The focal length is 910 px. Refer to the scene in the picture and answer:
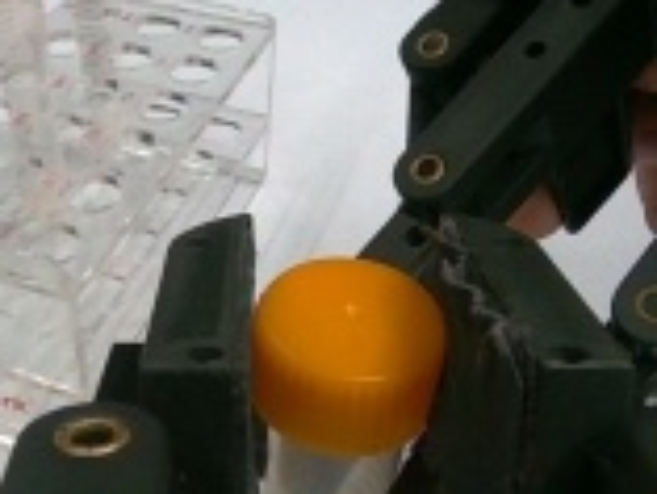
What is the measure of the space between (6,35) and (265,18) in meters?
0.094

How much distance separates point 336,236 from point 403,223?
8.60 inches

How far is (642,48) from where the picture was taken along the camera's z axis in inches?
5.90

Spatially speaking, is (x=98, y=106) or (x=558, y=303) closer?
(x=558, y=303)

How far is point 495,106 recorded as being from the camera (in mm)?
135

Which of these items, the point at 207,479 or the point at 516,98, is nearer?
the point at 207,479

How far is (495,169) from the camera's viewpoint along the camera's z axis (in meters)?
0.138

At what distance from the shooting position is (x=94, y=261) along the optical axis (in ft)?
0.749

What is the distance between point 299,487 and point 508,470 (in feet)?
0.089

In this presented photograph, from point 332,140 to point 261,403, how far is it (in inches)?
12.57

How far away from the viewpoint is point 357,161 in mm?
389

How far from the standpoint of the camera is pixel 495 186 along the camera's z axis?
0.460 feet

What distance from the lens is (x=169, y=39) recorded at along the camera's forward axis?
31.4 cm

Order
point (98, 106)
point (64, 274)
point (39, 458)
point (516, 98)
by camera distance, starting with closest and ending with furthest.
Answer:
point (39, 458)
point (516, 98)
point (64, 274)
point (98, 106)

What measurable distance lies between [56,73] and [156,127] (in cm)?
4.3

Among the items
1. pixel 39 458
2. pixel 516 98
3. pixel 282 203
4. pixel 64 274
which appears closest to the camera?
pixel 39 458

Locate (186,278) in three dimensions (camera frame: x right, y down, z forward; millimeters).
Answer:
(-14, 3, 88)

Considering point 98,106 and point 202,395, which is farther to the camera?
point 98,106

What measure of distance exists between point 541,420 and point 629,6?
90mm

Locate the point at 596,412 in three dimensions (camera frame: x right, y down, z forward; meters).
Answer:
(0.021, 0.013, 0.073)

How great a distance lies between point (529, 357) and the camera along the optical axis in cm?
7.3

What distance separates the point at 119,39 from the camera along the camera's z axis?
0.311m

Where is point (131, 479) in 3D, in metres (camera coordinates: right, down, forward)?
(-0.014, 0.016, 0.063)
